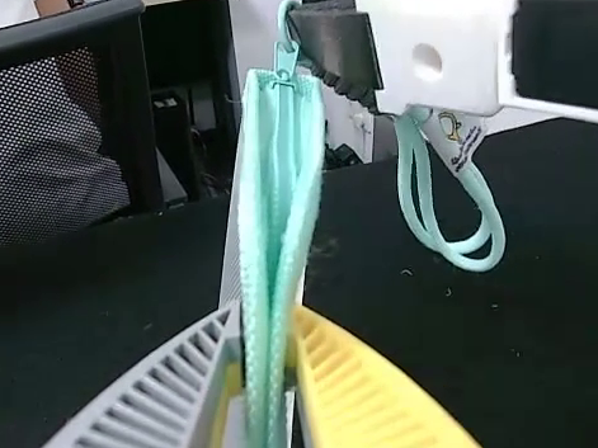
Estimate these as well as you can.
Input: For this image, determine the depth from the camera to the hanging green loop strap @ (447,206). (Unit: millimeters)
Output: 512 millimeters.
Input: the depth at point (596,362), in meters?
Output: 0.36 meters.
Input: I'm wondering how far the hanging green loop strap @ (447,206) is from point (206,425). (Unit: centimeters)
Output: 44 centimeters.
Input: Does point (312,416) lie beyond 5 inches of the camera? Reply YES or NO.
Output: NO.
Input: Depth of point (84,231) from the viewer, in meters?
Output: 0.51 meters.
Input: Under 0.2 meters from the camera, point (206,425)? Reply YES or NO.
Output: YES.
